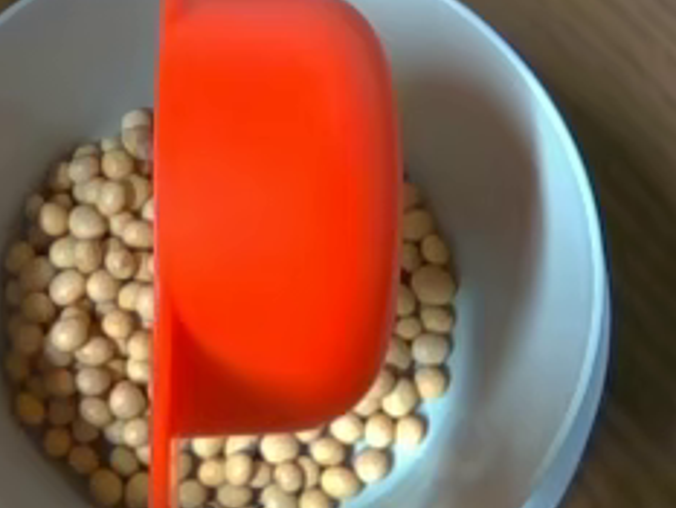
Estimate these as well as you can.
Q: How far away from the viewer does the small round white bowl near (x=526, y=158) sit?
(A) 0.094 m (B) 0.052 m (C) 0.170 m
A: (C) 0.170 m
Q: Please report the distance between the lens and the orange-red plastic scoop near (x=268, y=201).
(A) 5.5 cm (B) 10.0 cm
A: (B) 10.0 cm
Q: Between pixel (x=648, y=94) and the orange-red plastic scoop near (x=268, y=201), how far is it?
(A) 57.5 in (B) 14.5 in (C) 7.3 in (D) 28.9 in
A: (C) 7.3 in
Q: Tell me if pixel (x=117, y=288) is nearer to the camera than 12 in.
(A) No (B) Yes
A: (B) Yes
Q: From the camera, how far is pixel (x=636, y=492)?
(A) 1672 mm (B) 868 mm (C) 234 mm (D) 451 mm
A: (C) 234 mm
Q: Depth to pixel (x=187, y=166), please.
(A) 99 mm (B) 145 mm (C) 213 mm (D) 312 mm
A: (A) 99 mm
